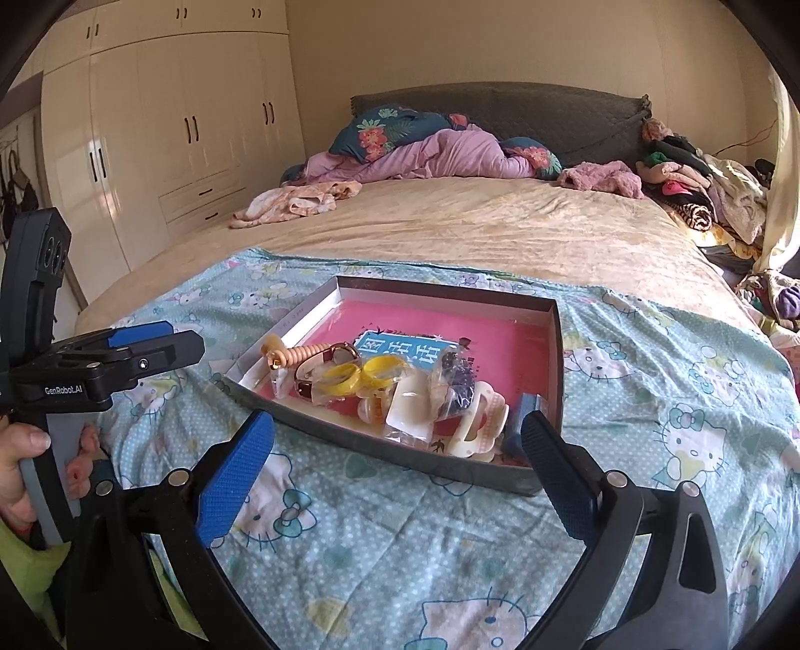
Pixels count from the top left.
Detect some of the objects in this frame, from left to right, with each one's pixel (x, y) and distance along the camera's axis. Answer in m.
shallow cardboard box: [248, 380]; 0.301 m
spiral hair tie: [278, 356]; 0.278 m
orange patterned cloth: [284, 203]; 1.039 m
yellow hair tie: [343, 380]; 0.240 m
blue floral pillow: [376, 132]; 1.250 m
yellow hair tie: [380, 372]; 0.242 m
white card: [408, 413]; 0.233 m
pink blanket: [473, 151]; 1.263 m
white hair claw clip: [478, 429]; 0.212 m
blue floral pillow: [546, 165]; 1.197 m
gray headboard: [578, 125]; 1.317 m
pink blanket: [614, 176]; 1.015 m

